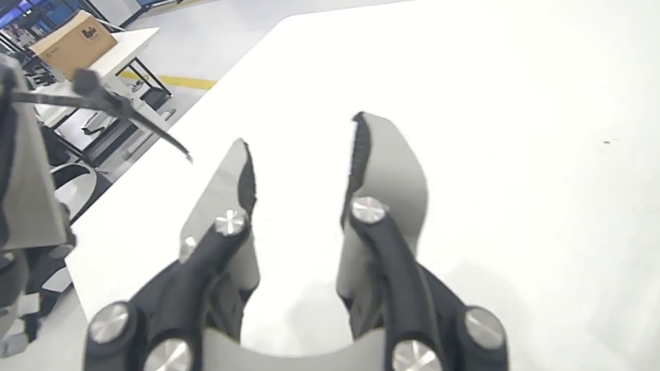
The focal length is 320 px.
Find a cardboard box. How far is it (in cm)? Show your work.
Location: (72, 47)
Endpoints: (48, 64), (102, 24)
Size in pixels = sqrt((102 - 48)^2 + (64 - 24)^2) = 67 px
Physical size ≈ 30.0 cm
Depth = focal length * physical size / size in pixels = 320 * 30.0 / 67 = 143.3 cm
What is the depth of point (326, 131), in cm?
36.8
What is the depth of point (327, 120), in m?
0.38
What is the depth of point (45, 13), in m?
3.57
